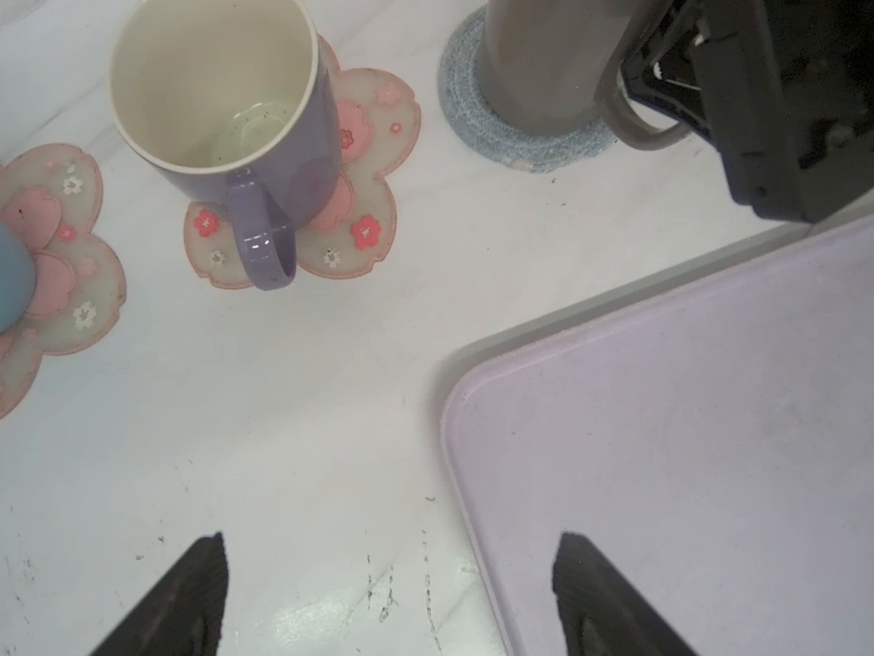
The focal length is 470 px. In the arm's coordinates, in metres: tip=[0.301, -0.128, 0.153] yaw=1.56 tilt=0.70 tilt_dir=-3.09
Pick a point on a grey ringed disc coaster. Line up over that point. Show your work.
Grey ringed disc coaster: pixel (469, 106)
Where the gripper would land: (408, 476)
Offset right in the picture ≈ 0.038 m
Offset up in the picture ≈ 0.188 m
Picture right, in the arm's axes = (cos(yaw), sin(yaw)) = (cos(1.56), sin(1.56)) = (0.011, 1.000)
Picture up, in the arm's axes = (-sin(yaw), cos(yaw)) = (-1.000, 0.011)
Move = offset right × picture right + offset up × picture up = 0.038 × (0.011, 1.000) + 0.188 × (-1.000, 0.011) = (-0.188, 0.040) m
New position = tip + move = (0.301, -0.128) + (-0.188, 0.040) = (0.113, -0.088) m
Length of the move = √((-0.188)² + 0.040²) = 0.192 m
Lined up to begin with (within 0.02 m)? 0.192 ≥ 0.02, so no
